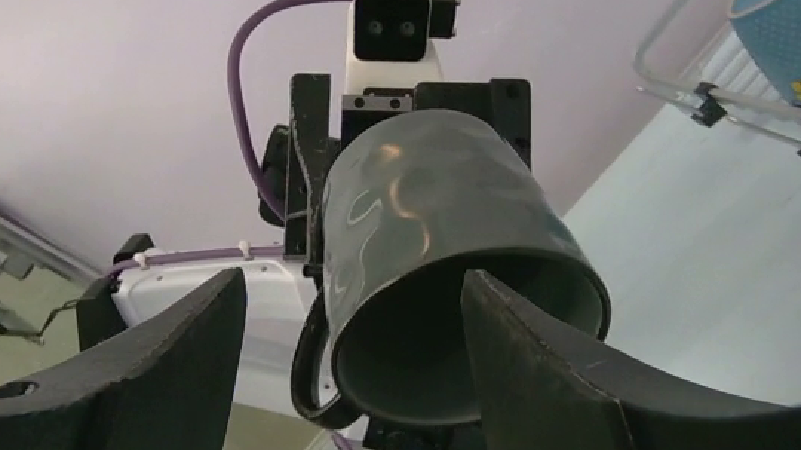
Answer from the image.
How far laterally do the gripper fingers have to travel to be aligned with the dark grey mug at (x=432, y=198) (inches)?
Answer:
Right 0.9 in.
For this image, determine the depth of the dark grey mug at (x=432, y=198). [inches]
Answer:
Approx. 6.9 in.
